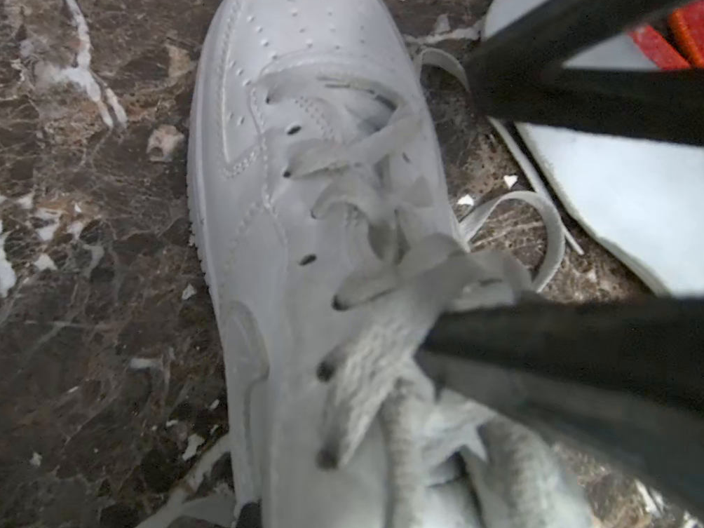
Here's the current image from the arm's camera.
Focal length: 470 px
<question>If I'm looking through this camera, how far away is the surface at (97, 63)? Round it. Write numbers in words.</question>
<answer>Eighteen centimetres</answer>
<question>depth of the surface at (92, 99)
Round it. Write numbers in words.</question>
<answer>Seventeen centimetres</answer>
<question>The surface at (296, 247) — depth? Round it. Write numbers in words.</question>
<answer>Ten centimetres</answer>
<question>Is the surface at (45, 511) at a shallower depth than the surface at (73, 211)? Write 1 for yes and 0 for no.</question>
<answer>1</answer>
<question>How far into the scene is the surface at (686, 191), counting from the camera? Round it. Write numbers in words.</question>
<answer>Twenty-five centimetres</answer>
<question>How far is the surface at (97, 63) from the surface at (19, 365)? Round it. Write numbers in words.</question>
<answer>Eleven centimetres</answer>
